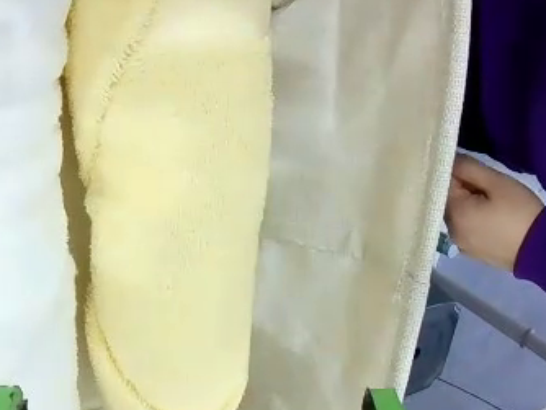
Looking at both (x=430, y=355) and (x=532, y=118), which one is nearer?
(x=532, y=118)

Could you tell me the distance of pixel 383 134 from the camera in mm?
246

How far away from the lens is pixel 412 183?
0.24m

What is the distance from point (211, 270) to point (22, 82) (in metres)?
0.11

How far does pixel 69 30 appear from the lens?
0.619ft

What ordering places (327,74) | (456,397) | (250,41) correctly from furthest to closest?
(456,397) → (327,74) → (250,41)

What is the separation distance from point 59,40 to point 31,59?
0.01m

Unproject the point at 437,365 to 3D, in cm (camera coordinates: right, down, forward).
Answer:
(44.1, 41.3, 148.9)

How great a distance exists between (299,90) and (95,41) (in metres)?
0.11

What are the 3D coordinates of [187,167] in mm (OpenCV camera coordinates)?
(-30, -14, 211)

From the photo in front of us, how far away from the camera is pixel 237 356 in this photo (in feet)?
0.88

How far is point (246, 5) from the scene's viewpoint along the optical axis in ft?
0.64

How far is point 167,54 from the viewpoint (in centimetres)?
19.0

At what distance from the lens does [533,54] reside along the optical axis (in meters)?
0.42

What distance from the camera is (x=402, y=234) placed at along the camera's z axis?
0.809 feet

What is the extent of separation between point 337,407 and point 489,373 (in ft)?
5.88

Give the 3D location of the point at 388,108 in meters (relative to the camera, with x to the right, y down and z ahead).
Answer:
(0.048, -0.040, 0.241)

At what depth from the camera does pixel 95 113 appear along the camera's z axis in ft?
0.64

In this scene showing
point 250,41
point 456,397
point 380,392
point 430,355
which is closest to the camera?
point 380,392

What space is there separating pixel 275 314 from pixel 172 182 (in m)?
0.12

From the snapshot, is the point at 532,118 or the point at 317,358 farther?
the point at 532,118

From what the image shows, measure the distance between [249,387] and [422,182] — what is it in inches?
6.40

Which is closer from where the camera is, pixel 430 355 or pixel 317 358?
pixel 317 358
